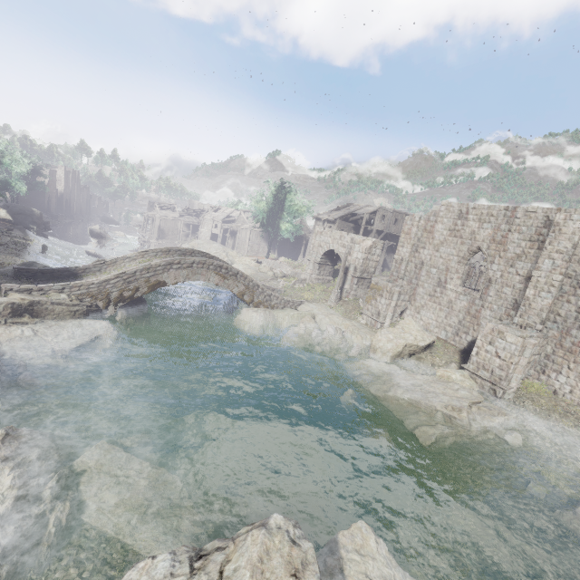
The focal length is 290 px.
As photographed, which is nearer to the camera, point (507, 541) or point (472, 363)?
point (507, 541)

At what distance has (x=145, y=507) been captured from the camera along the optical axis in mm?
7965

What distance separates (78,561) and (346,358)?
588 inches

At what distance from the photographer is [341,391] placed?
51.5 feet

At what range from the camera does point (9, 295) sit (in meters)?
14.6

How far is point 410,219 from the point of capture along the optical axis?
23594 millimetres

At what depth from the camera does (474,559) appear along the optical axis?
828 centimetres

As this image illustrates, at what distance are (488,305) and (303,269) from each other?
2484 centimetres

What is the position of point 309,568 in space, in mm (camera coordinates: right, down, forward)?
(300, 4294, 4469)

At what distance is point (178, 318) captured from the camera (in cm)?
2217

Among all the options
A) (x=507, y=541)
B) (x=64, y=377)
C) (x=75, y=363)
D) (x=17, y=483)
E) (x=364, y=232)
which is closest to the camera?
(x=17, y=483)

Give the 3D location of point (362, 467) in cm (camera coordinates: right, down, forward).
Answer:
(274, 675, 1105)

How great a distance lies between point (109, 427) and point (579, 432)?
20.3 metres

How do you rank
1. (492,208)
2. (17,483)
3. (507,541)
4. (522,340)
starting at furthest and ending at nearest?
(492,208)
(522,340)
(507,541)
(17,483)

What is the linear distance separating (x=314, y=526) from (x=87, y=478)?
21.9ft

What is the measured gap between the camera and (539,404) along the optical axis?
1505 cm

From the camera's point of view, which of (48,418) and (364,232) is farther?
(364,232)

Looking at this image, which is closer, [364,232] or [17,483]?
[17,483]

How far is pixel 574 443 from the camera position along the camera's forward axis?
12.9m

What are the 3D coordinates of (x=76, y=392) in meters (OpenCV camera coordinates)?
(-8.66, 4.17, 11.77)

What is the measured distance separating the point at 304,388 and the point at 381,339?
6.44m

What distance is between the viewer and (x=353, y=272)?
92.3ft

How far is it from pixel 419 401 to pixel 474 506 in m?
4.73
